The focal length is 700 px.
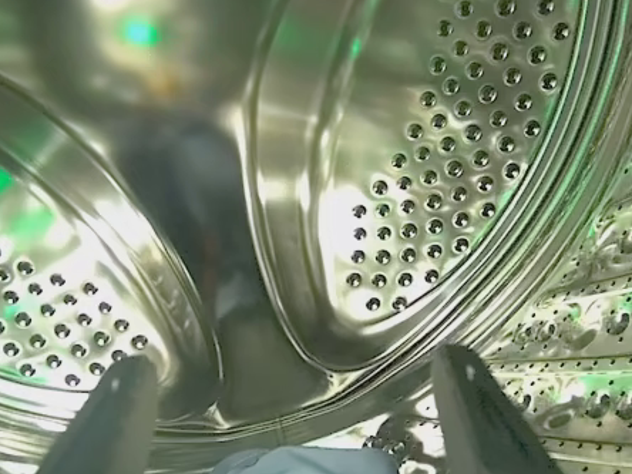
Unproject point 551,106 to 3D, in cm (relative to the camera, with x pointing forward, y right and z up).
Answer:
(37.6, 12.6, 7.0)

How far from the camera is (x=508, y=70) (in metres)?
0.37

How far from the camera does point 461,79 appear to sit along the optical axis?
14.30 inches

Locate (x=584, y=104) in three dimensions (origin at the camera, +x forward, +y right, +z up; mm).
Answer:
(377, 144, 71)

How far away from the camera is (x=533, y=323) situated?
38.5 cm

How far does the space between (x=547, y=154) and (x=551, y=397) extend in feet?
0.43

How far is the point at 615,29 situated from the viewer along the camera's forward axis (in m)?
0.36

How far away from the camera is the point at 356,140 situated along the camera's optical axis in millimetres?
365

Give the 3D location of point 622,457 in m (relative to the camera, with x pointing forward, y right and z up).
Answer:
(0.292, 0.128, -0.093)

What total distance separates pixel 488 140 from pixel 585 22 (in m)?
0.08

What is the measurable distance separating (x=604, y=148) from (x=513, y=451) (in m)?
0.33

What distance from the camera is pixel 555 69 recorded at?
0.37 m

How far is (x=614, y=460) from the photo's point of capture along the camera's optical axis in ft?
0.97

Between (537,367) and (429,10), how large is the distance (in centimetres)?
19.1

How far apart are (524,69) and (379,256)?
127 mm

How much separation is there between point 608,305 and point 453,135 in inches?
4.59

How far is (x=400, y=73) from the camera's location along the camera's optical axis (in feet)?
1.16

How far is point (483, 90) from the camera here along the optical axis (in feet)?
1.21
